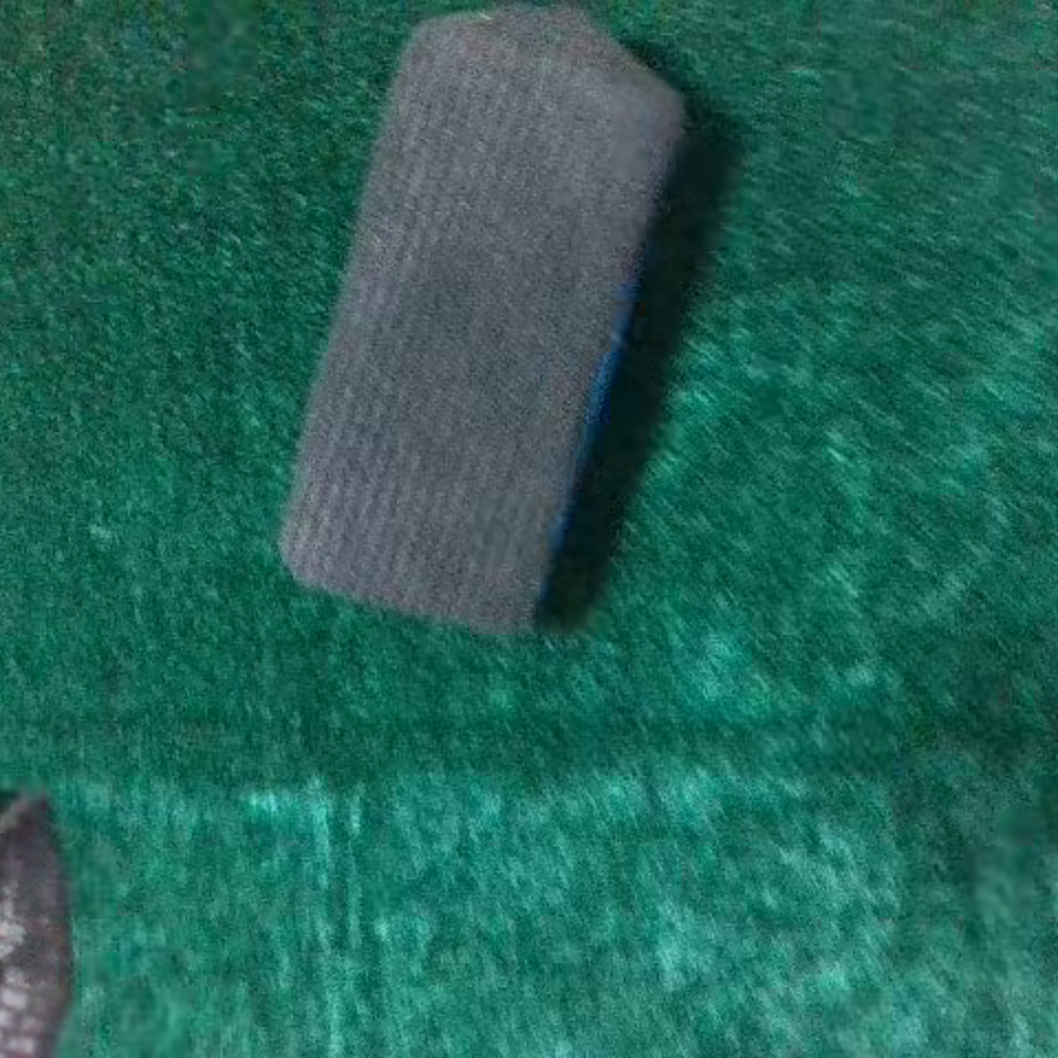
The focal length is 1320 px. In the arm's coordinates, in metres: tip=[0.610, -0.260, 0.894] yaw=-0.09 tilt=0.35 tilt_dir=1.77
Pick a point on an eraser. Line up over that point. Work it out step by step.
Eraser: pixel (527, 142)
Where the gripper would land: (637, 634)
Error right in the image: about -0.020 m
Error up in the image: about 0.098 m
Image right, in the arm's axes = (cos(yaw), sin(yaw)) = (cos(-0.09), sin(-0.09)) = (0.996, -0.090)
Image up, in the arm's axes = (-sin(yaw), cos(yaw)) = (0.090, 0.996)
Move = error right * image right + error up * image up = -0.020 * (0.996, -0.090) + 0.098 * (0.090, 0.996) = (-0.011, 0.099) m
Target = tip + move = (0.610, -0.260) + (-0.011, 0.099) = (0.599, -0.161) m
Length of the move = sqrt((-0.011)^2 + 0.099^2) = 0.100 m
Lined up before moving (within 0.02 m)? 0.100 >= 0.02, so no
